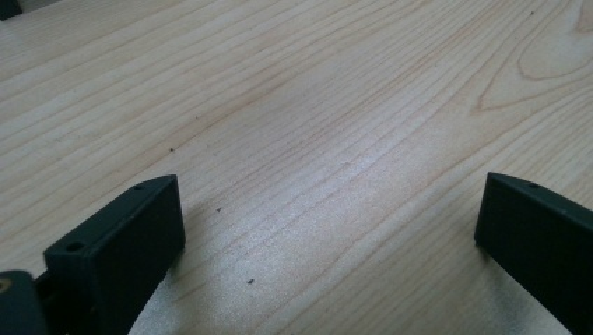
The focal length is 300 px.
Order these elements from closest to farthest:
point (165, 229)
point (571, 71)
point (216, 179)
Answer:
point (165, 229) < point (216, 179) < point (571, 71)

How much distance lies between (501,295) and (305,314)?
56 mm

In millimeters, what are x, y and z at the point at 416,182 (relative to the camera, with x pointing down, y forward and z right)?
(5, 102, 40)

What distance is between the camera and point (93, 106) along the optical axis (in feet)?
0.374

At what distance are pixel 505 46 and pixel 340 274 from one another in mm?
122

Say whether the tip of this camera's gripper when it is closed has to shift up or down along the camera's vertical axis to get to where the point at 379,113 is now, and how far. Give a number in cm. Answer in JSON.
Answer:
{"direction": "up", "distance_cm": 2.8}

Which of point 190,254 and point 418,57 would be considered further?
point 418,57

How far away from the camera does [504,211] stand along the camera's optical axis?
77 mm

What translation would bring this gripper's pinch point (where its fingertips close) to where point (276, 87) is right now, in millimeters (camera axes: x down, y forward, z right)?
(-39, 6, -18)

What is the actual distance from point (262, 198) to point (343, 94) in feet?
0.172

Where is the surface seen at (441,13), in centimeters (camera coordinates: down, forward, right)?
(-7.2, 14.0, 6.7)

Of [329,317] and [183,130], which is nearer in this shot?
[329,317]

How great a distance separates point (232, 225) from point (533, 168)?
0.104 meters

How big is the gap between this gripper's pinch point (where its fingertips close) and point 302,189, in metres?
0.015

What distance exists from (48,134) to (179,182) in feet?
0.177

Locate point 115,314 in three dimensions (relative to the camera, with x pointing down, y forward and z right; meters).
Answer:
(0.027, 0.056, -0.034)

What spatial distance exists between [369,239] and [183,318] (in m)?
0.057

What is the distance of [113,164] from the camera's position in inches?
4.08

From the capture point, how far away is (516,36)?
13.4cm

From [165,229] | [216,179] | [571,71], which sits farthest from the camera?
[571,71]

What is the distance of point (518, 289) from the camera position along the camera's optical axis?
0.081 m

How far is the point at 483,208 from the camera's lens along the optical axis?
8.4 centimetres

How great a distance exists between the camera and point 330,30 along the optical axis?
13.4 centimetres

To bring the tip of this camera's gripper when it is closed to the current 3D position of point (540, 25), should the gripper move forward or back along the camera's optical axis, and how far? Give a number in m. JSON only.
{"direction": "forward", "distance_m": 0.023}

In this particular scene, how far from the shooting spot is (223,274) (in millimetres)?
88

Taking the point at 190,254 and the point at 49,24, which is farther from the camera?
the point at 49,24

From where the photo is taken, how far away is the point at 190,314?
3.27 inches
